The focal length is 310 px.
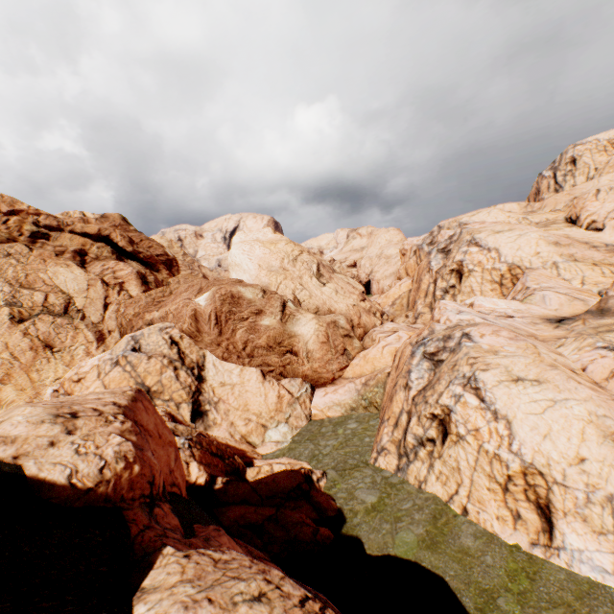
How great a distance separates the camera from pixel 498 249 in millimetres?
33031

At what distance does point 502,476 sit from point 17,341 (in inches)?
1430

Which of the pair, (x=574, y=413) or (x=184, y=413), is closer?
(x=574, y=413)

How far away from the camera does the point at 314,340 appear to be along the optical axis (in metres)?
30.8

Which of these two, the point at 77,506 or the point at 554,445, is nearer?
the point at 77,506

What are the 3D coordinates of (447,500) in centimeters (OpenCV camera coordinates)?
(658, 906, 1438)

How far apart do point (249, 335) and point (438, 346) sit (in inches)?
680

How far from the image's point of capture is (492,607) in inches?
382

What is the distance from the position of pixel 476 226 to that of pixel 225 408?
120 ft

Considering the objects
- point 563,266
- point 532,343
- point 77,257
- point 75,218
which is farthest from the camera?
point 75,218

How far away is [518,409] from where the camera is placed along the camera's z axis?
1278 cm

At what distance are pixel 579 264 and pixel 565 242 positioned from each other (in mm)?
4822

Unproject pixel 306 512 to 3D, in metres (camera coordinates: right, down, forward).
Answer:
(-0.02, 10.24, 15.28)

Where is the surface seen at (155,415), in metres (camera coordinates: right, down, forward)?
(-4.88, 3.51, 9.91)

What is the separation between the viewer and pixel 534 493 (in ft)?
38.6

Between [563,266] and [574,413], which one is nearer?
[574,413]

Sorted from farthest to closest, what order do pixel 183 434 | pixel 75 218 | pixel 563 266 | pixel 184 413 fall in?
pixel 75 218
pixel 563 266
pixel 184 413
pixel 183 434

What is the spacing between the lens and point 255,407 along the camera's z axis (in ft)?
87.9

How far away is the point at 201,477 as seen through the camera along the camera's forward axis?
50.9 feet

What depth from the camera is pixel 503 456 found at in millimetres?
12445

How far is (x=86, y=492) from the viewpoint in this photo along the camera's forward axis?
5328 mm

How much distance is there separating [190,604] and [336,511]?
45.6 ft

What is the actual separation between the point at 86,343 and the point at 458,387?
32.7 metres
